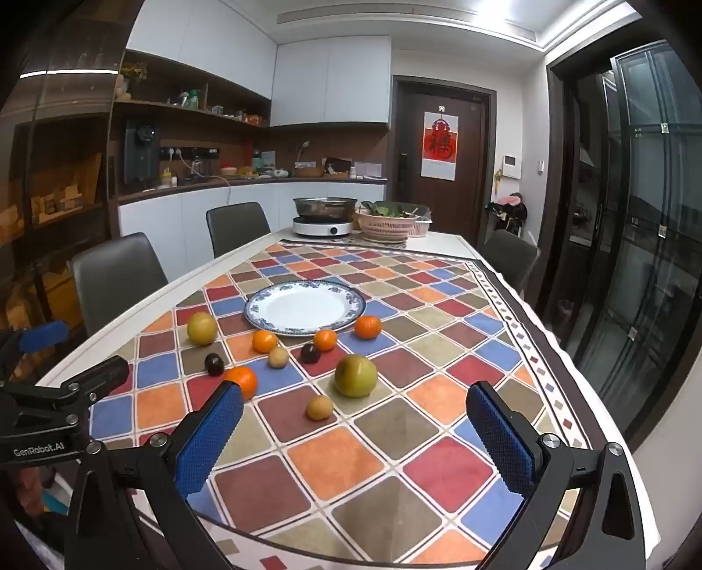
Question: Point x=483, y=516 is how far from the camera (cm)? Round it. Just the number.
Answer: 16

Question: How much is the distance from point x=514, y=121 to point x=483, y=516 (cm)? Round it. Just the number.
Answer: 282

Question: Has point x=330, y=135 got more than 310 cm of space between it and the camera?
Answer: No

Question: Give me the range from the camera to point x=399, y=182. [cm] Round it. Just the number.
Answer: 240

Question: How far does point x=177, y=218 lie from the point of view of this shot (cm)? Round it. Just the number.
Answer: 108

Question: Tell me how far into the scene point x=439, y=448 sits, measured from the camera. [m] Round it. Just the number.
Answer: 0.23

